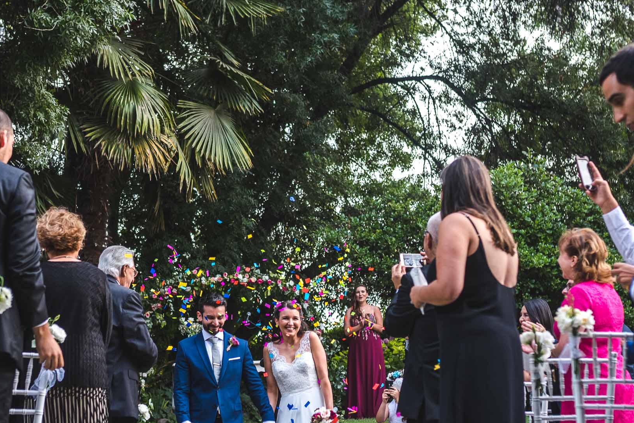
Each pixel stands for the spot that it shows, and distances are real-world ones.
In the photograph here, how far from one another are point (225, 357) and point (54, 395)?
1.99m

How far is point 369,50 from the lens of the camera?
19.3m

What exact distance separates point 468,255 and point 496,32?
14646 mm

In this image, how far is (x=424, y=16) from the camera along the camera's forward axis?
19.9 m

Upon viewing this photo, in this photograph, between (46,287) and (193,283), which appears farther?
(193,283)

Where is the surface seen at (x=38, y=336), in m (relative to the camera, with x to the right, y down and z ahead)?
(-1.27, 0.57, 4.27)

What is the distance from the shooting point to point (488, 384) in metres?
4.25

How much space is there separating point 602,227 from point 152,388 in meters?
7.65

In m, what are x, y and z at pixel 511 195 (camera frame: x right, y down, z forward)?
(2.95, -0.23, 14.65)

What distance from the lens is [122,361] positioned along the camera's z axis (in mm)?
6203

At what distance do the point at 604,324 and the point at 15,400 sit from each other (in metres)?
3.42

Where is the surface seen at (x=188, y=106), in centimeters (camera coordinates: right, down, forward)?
(-162, -133, 1216)

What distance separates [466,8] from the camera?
723 inches

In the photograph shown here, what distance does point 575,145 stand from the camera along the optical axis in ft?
57.7

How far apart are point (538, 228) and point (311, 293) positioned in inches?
147

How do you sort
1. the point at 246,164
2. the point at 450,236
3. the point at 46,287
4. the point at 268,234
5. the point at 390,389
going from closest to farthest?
the point at 450,236 < the point at 46,287 < the point at 390,389 < the point at 246,164 < the point at 268,234

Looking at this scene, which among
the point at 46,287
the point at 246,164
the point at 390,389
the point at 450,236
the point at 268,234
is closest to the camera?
the point at 450,236

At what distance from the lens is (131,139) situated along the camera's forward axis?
11147mm

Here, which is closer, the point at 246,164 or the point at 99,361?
the point at 99,361

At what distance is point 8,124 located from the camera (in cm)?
458

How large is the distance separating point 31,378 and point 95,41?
19.7 ft

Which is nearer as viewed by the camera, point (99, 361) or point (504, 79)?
point (99, 361)

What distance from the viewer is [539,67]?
692 inches
